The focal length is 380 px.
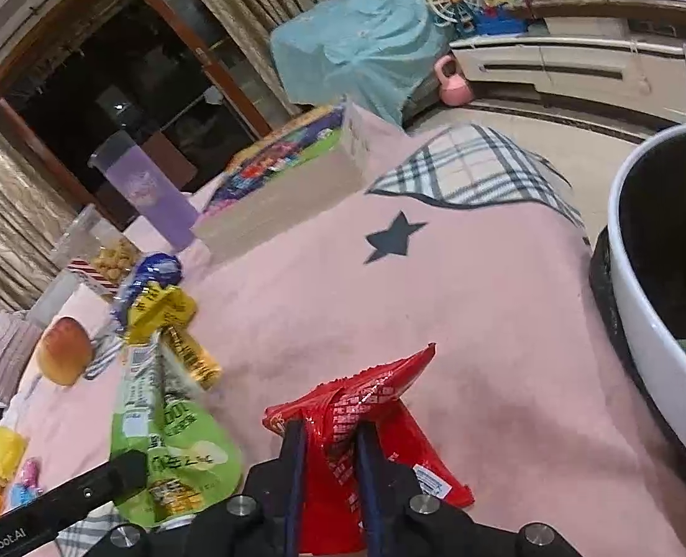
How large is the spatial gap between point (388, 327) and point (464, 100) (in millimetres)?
1822

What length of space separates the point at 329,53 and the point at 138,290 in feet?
5.950

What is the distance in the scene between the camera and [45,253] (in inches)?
83.16

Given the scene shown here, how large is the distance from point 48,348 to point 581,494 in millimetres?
553

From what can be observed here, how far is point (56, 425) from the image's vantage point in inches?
14.17

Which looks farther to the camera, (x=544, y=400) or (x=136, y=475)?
(x=136, y=475)

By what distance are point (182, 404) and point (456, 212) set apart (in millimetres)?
195

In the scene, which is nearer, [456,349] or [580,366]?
[580,366]

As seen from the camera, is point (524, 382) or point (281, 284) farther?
point (281, 284)

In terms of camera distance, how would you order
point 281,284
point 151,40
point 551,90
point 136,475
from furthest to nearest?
point 151,40 → point 551,90 → point 281,284 → point 136,475

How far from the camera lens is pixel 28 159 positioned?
1.930 metres

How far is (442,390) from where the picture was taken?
145 mm

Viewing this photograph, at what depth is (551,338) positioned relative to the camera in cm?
13.2

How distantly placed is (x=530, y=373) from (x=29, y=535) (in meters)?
0.214

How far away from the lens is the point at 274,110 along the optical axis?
254.1 cm

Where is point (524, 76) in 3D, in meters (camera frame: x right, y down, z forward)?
(0.721, -0.838, 1.259)

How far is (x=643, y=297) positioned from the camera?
90 mm

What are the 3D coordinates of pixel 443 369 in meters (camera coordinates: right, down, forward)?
(0.042, 0.037, 0.152)

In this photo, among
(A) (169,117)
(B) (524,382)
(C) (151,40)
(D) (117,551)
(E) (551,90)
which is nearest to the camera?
(D) (117,551)

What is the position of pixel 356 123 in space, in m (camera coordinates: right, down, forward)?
(0.017, -0.173, 0.401)

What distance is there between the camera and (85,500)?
0.126m

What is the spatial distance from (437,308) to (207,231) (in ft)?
0.885

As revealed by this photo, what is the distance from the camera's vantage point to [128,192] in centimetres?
45.6
